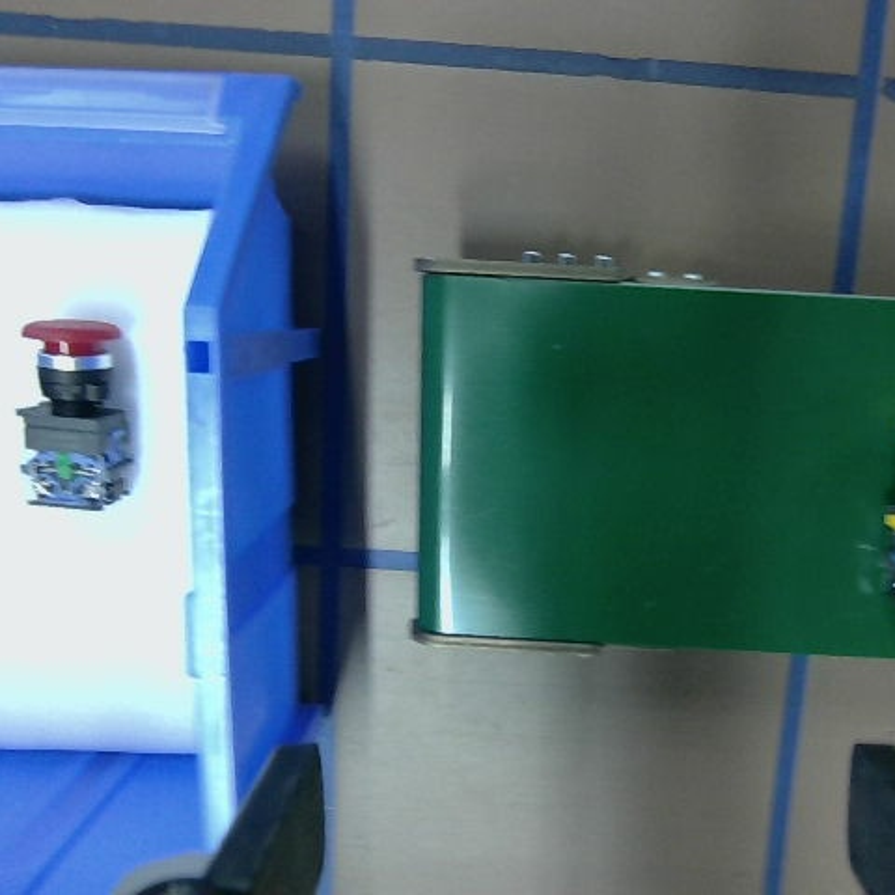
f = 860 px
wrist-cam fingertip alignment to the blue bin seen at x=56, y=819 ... 0.22m left, 0.12m down.
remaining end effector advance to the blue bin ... 0.19m.
